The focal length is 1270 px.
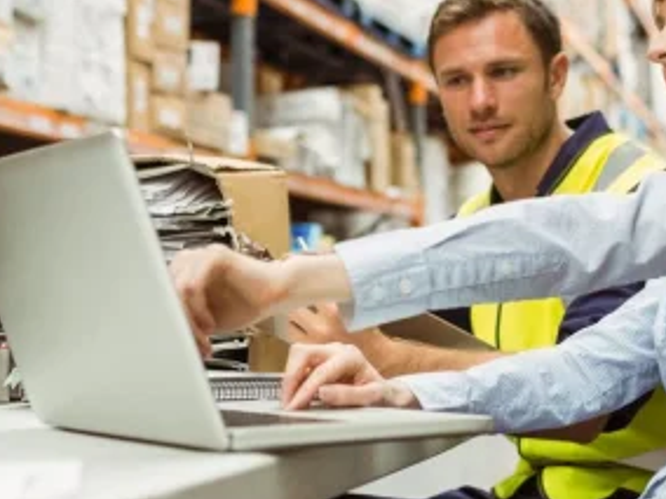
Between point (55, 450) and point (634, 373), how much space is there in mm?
823

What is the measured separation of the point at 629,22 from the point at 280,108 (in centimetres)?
824

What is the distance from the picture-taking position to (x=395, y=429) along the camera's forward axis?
3.40 ft

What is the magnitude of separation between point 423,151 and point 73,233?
5.48 metres

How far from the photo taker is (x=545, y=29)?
8.62ft

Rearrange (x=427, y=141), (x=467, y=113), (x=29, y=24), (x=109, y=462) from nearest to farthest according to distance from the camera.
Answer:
(x=109, y=462) < (x=467, y=113) < (x=29, y=24) < (x=427, y=141)

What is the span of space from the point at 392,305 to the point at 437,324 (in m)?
0.84

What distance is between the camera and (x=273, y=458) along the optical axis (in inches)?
36.1

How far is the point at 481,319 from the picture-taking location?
2.34 metres

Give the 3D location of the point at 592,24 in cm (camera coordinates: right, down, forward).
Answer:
(197, -171, 956)

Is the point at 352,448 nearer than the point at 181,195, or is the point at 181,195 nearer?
the point at 352,448

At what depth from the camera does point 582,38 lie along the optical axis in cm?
892

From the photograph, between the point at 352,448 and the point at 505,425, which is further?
the point at 505,425

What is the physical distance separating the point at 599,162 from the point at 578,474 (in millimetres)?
580

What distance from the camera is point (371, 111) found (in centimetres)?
545

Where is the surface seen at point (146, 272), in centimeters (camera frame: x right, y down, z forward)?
(-14, 2, 95)

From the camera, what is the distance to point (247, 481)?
2.83ft

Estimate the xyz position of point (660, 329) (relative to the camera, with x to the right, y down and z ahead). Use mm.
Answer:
(381, 93, 1471)

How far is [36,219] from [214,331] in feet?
0.63

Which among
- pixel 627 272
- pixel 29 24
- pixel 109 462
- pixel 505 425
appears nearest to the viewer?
pixel 109 462

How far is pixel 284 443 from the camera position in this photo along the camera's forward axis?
93cm

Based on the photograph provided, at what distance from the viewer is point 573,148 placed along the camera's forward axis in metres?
2.22
